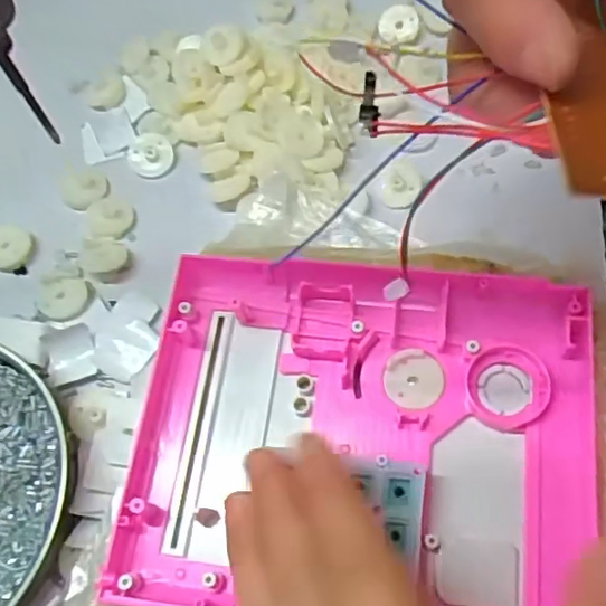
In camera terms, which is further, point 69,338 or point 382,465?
point 69,338

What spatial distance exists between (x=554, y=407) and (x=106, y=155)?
0.258m

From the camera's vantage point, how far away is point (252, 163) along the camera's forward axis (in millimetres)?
346

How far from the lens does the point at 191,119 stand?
1.178 feet

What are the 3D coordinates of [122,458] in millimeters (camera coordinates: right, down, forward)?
(-76, 65, 287)

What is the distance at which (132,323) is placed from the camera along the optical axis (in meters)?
0.314

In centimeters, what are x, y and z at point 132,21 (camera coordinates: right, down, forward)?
(-10.9, -18.1, 43.7)

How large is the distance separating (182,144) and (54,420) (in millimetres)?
161

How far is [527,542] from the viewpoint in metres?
0.234

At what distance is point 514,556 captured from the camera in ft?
0.765

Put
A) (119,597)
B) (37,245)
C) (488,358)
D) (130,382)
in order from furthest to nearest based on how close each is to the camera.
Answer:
(37,245)
(130,382)
(488,358)
(119,597)

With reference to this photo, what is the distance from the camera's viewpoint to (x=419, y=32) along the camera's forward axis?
0.379 metres

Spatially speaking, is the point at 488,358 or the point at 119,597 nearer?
the point at 119,597

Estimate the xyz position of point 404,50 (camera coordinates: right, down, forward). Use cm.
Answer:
(5.6, -13.9, 37.0)

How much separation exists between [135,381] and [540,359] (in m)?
0.173

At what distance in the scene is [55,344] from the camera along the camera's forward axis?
12.25 inches

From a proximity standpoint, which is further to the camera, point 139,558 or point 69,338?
point 69,338

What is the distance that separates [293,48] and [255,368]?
7.22 inches

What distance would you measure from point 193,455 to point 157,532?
0.099 ft

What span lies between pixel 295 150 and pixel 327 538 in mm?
206

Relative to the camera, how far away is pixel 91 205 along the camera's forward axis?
1.142ft

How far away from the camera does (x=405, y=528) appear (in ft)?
0.754

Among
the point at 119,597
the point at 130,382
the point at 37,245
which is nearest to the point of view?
the point at 119,597
